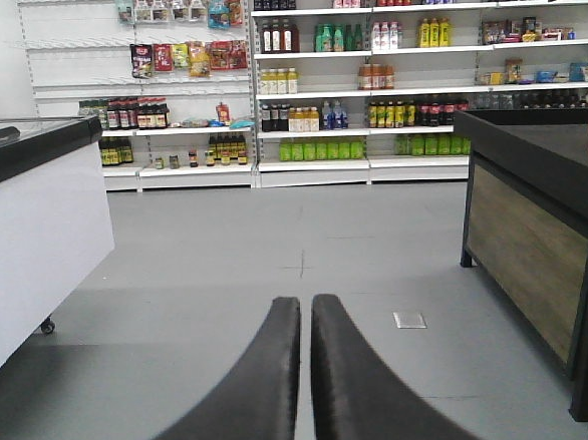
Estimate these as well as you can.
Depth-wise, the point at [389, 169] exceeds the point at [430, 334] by 2.00 m.
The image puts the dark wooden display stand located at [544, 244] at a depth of 1.57 m.
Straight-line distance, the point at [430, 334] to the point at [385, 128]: 2.31 m.
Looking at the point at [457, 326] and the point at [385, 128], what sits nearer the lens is the point at [457, 326].
